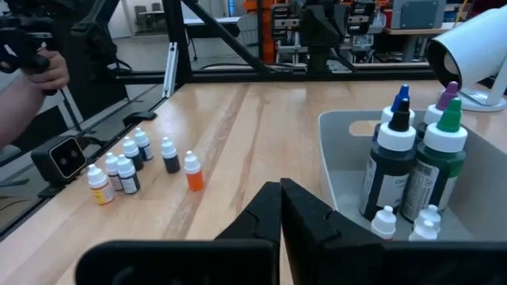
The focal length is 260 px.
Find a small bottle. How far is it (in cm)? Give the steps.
Pixel: (99, 184)
Opposite edges: (89, 165), (108, 202)
Apparent size = √((108 - 89)² + (202 - 165)²) = 42 px
Real size ≈ 4.7 cm
Depth = focal length · real size / apparent size = 260 · 4.7 / 42 = 29.1 cm
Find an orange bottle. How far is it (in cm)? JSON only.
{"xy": [192, 165], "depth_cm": 29.4}
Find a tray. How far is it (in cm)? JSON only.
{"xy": [474, 216], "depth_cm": 22.9}
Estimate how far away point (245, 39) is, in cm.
256.8
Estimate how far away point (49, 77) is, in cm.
42.1
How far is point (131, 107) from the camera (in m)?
3.005
